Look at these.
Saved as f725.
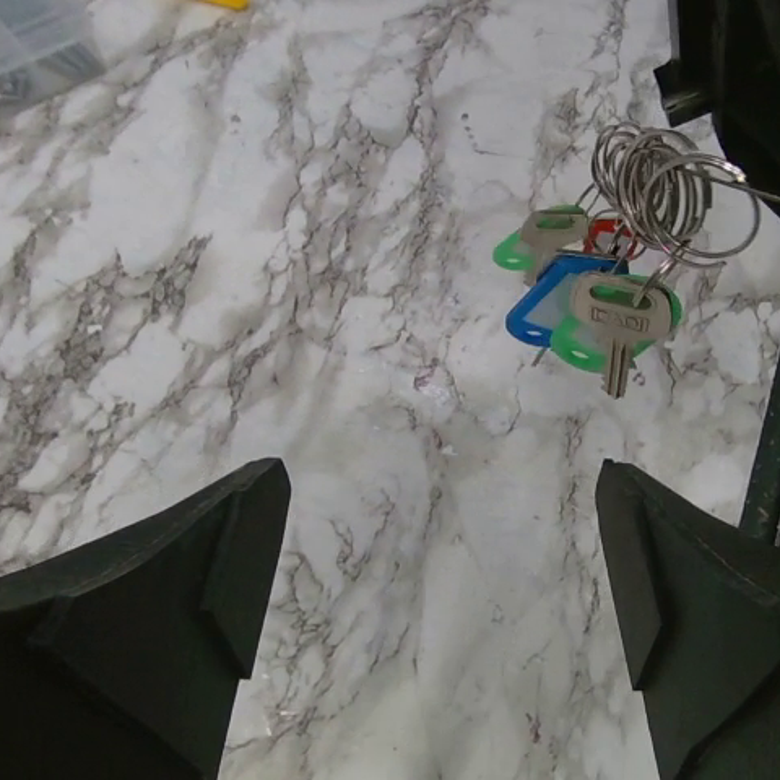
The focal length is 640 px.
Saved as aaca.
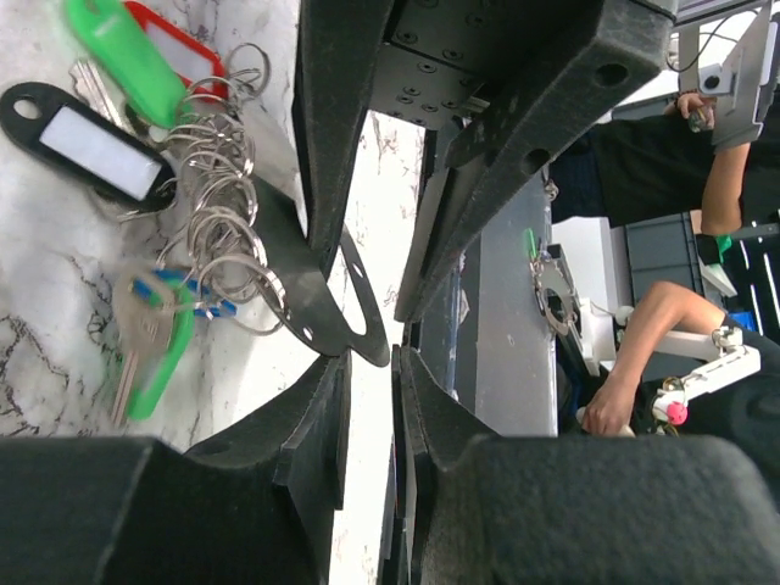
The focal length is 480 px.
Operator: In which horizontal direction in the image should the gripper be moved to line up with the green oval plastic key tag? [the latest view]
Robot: left
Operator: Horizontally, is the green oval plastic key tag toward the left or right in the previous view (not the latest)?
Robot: right
